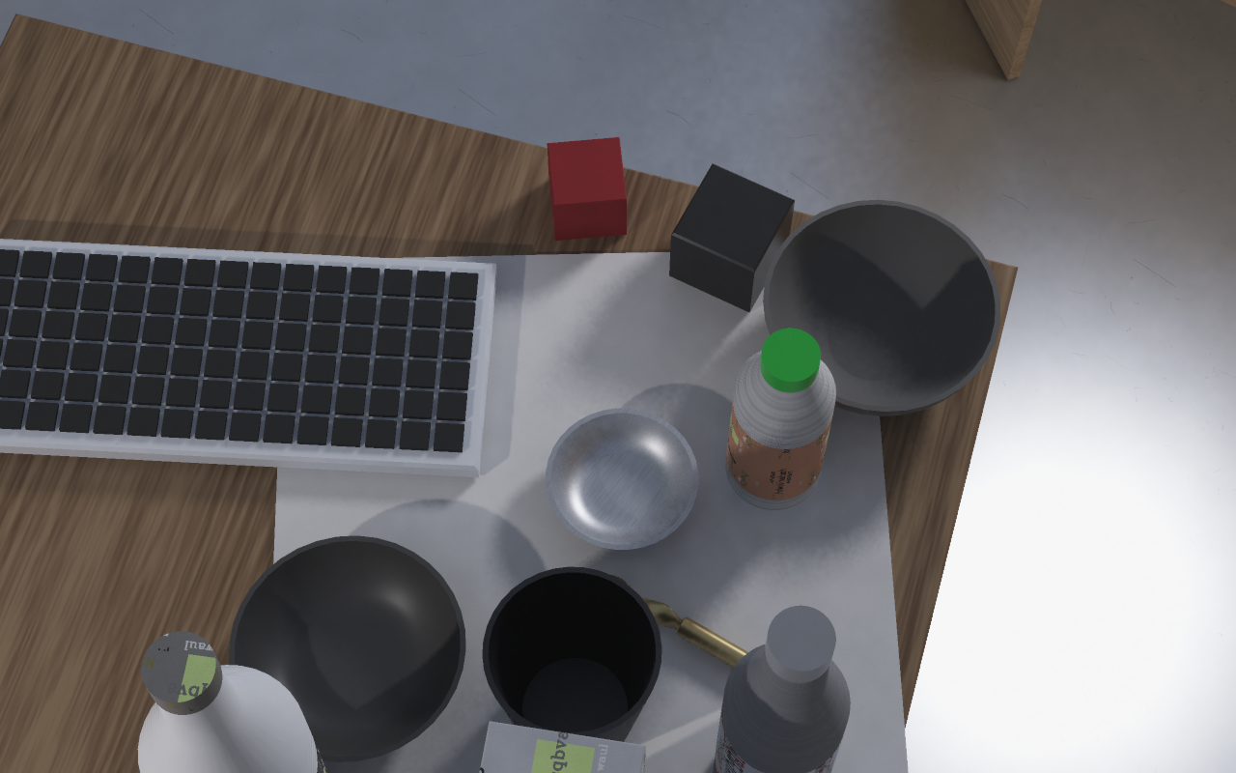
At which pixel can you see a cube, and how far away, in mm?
(587, 188), 1308 mm

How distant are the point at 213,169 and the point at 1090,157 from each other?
1338 millimetres

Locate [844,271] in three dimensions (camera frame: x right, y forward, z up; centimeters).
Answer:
(13.1, 131.7, 6.7)

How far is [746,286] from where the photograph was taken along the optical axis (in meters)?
1.29

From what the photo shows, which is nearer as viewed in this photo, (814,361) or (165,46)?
(814,361)

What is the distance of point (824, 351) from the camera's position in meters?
1.30

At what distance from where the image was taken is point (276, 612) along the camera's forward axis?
1225mm

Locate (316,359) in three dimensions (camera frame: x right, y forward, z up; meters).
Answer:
(-0.170, 1.287, 0.015)

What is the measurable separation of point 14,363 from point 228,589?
181mm

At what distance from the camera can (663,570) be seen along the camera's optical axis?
4.107 feet

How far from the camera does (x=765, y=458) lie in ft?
3.95

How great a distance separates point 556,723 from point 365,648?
0.11 m

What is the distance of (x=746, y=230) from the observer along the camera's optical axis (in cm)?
128.2

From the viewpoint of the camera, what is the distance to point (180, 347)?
1.29 m

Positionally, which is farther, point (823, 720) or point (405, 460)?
point (405, 460)

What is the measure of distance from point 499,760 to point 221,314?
0.40 metres

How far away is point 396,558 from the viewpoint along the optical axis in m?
1.23

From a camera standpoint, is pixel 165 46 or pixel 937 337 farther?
pixel 165 46
